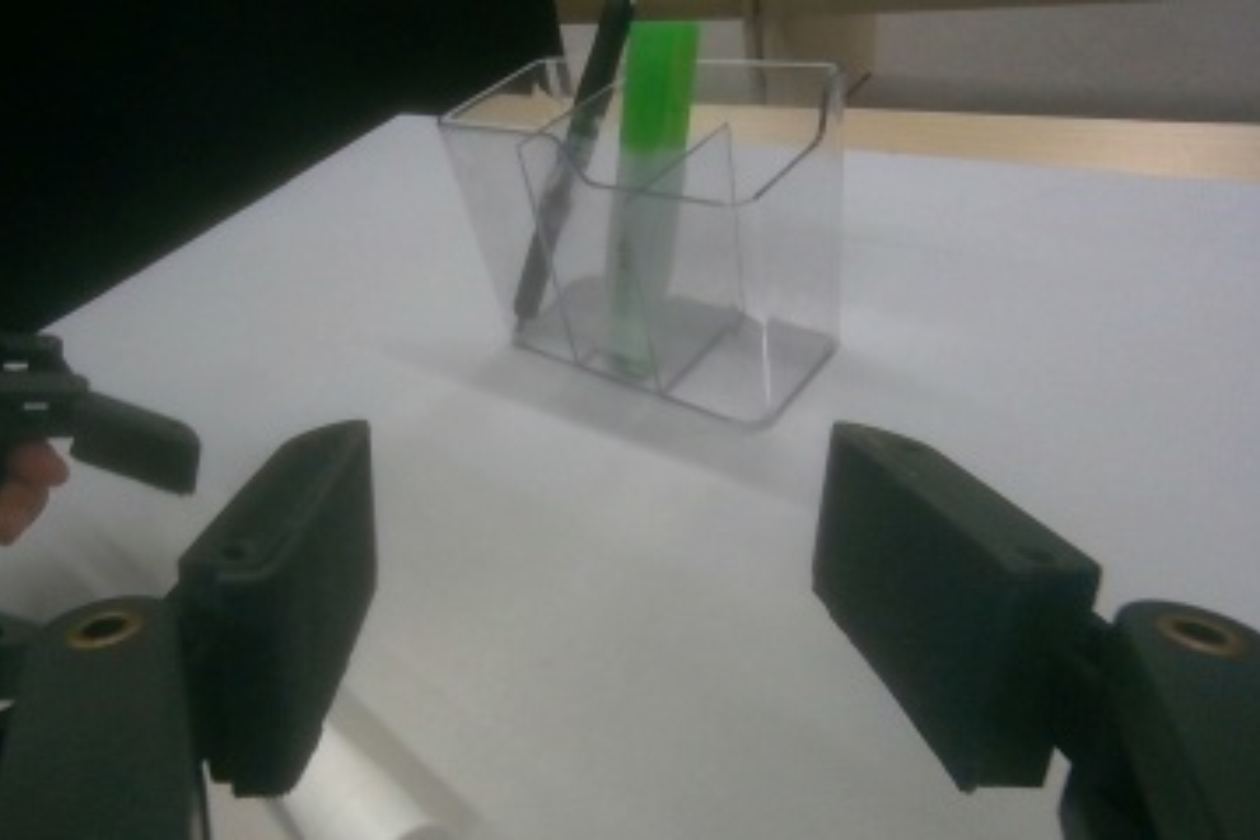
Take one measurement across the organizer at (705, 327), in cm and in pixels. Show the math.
Physical span ≈ 13.3 cm
Edge pixels: (476, 240), (836, 245)
Span in the image = sqrt((836 - 476)^2 + (245 - 240)^2) = 360 px
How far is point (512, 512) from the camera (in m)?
0.264
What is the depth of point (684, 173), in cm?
25.4
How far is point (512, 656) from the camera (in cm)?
22.2
